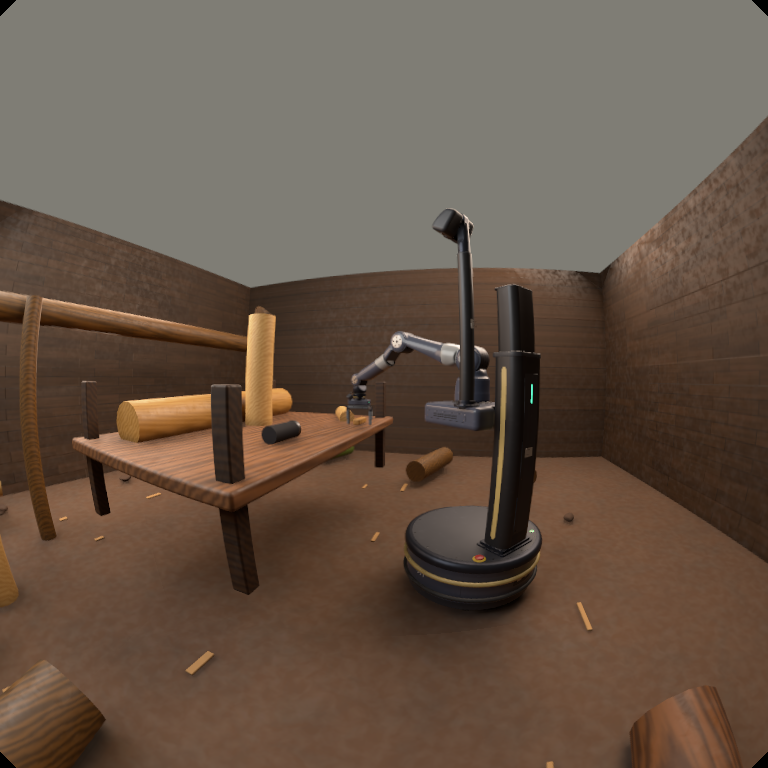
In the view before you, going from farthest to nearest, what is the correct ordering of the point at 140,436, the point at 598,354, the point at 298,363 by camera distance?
the point at 298,363, the point at 598,354, the point at 140,436

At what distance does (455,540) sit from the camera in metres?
1.126

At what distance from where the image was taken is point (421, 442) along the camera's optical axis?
3678 mm

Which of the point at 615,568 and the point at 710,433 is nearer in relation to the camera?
the point at 615,568

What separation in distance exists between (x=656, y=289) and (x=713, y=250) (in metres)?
0.833

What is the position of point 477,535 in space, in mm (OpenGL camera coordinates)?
(376, -610, -1155)

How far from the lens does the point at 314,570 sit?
127.7cm

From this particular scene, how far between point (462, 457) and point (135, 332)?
336.7cm

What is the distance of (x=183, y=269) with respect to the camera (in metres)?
2.995

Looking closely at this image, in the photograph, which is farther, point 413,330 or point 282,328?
point 282,328

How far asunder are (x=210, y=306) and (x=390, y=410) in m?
2.583

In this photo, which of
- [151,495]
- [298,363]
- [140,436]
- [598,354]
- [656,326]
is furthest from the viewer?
[298,363]

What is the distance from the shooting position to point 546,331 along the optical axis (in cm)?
329.8

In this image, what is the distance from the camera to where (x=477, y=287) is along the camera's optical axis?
3.490 meters

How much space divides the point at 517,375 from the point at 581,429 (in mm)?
2941

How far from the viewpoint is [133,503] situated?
5.407ft

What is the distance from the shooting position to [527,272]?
3.335 metres

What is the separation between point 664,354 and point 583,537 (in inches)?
65.23

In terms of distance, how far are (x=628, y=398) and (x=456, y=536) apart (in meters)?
2.597

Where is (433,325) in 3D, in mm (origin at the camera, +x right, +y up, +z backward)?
(571, 675, -3627)

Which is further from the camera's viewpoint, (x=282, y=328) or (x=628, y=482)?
(x=282, y=328)

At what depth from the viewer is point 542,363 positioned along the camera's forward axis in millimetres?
3318

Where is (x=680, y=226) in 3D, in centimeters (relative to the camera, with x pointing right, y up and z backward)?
(216.3, 114.9, -141.5)
